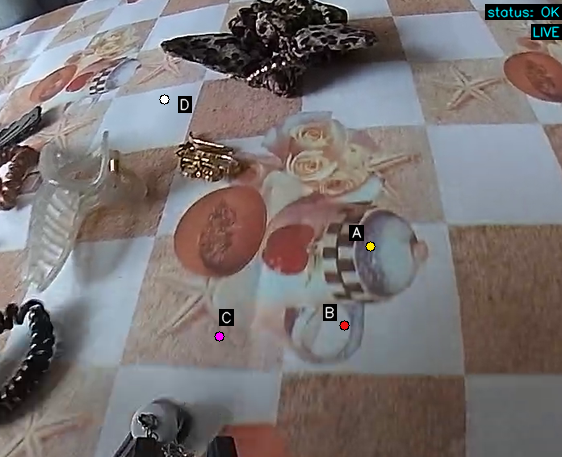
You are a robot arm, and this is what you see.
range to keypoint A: 19.6 centimeters
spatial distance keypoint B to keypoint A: 3.7 centimeters
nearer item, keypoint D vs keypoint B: Keypoint B
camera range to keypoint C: 17.9 centimeters
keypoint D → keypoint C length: 18.1 centimeters
